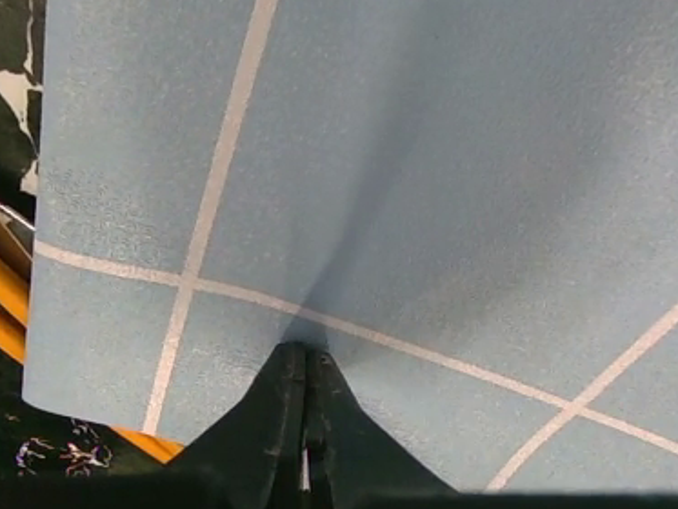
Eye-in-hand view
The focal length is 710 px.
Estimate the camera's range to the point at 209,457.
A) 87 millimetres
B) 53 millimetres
A
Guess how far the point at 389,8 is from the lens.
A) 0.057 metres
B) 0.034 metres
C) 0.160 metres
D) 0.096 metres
D
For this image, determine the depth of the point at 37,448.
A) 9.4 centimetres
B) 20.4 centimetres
B
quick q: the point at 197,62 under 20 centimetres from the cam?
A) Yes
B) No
A
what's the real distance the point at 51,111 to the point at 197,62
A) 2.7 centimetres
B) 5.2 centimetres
A
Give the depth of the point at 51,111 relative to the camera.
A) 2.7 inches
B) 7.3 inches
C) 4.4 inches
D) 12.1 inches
C
